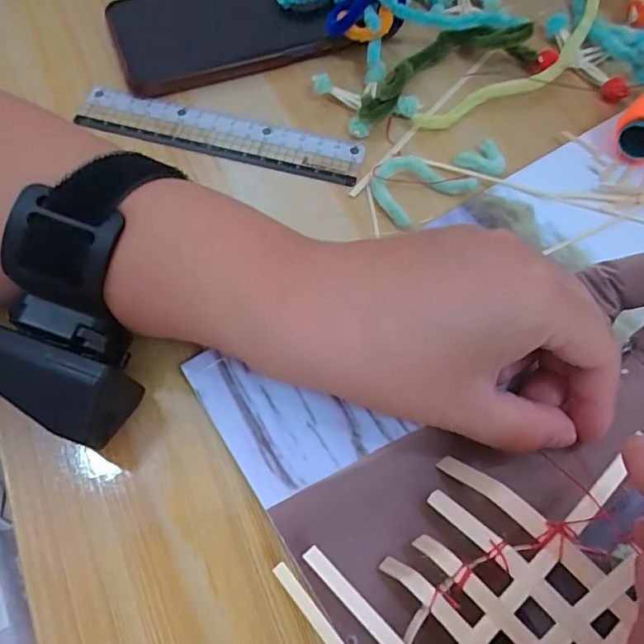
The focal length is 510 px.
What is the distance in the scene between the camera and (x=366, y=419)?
0.683 ft

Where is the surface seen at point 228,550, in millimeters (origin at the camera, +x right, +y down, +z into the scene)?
(-35, 86, 191)

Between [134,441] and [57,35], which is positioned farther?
[57,35]

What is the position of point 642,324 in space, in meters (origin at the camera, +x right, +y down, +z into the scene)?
(0.145, 0.001, 0.230)

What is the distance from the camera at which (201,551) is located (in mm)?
192

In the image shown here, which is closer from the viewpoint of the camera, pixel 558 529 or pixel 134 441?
pixel 558 529

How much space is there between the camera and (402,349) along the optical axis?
0.526ft

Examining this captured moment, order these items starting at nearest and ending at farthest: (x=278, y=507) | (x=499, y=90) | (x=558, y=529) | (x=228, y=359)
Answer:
(x=558, y=529)
(x=278, y=507)
(x=228, y=359)
(x=499, y=90)

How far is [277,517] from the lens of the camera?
0.623ft

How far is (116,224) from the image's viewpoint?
0.174m

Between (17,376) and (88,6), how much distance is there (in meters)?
0.254

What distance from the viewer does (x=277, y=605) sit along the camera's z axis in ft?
0.605

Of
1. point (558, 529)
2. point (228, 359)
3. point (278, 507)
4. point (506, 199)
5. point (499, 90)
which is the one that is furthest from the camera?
point (499, 90)

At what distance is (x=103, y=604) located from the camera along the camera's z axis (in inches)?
7.19

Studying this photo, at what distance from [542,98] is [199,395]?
9.98 inches

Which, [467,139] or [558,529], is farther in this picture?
[467,139]

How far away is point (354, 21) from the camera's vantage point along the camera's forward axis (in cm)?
28.8

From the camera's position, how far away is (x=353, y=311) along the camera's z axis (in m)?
0.163

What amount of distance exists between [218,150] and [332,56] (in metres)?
0.096

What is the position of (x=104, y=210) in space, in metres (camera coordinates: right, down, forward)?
(-0.074, -0.038, 0.172)

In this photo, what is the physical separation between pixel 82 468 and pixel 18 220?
3.89 inches

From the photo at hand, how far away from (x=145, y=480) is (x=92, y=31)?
273mm

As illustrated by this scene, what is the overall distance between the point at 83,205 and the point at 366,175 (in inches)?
5.74
